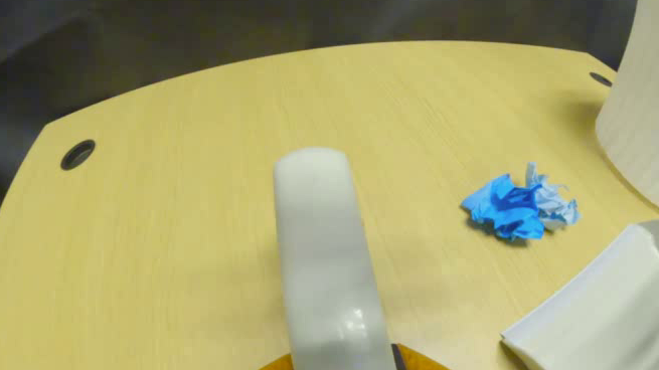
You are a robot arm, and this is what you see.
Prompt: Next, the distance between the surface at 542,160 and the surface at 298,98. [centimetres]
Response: 29.8

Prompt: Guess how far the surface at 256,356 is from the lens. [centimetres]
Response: 17.2

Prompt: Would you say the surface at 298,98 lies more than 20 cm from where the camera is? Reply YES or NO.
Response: YES.

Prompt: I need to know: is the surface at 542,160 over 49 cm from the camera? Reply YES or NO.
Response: NO.

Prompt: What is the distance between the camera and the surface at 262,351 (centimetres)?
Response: 17.4

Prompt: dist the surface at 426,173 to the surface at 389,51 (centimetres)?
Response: 31.6

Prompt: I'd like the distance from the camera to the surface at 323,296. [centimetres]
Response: 11.9

